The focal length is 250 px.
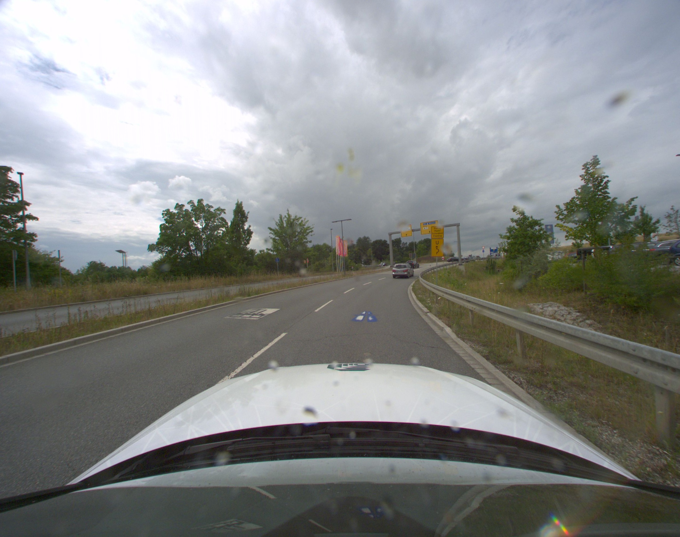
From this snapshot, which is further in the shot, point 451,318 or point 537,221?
point 537,221

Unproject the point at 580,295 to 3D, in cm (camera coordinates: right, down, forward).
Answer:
(956, 116, 1032)

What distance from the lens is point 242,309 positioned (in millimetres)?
9126

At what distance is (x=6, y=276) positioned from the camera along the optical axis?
18377 millimetres

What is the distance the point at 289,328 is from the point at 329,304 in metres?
4.19

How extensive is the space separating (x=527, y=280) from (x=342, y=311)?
15006 mm

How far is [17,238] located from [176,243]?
929 cm

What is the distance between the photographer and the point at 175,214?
87.2 feet

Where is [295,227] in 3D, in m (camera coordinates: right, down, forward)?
(-7.95, -6.19, 40.91)

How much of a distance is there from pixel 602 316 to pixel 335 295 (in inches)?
411

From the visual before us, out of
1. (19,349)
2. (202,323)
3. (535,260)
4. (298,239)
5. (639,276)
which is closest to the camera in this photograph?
(19,349)

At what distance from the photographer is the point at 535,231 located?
1727cm

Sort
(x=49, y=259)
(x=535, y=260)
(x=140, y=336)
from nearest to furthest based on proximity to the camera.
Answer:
(x=140, y=336)
(x=535, y=260)
(x=49, y=259)

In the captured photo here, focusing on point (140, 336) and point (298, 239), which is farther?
point (298, 239)

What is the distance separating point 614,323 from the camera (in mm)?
8206

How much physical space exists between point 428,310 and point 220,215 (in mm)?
25561

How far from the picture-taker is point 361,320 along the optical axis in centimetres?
729

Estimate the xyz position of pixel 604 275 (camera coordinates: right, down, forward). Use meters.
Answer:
(8.95, 0.27, 8.77)

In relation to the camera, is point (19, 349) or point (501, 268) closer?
point (19, 349)

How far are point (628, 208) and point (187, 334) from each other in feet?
48.6

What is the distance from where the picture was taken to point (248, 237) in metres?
24.6

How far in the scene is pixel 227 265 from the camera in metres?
29.7

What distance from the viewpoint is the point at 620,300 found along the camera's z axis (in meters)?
8.32
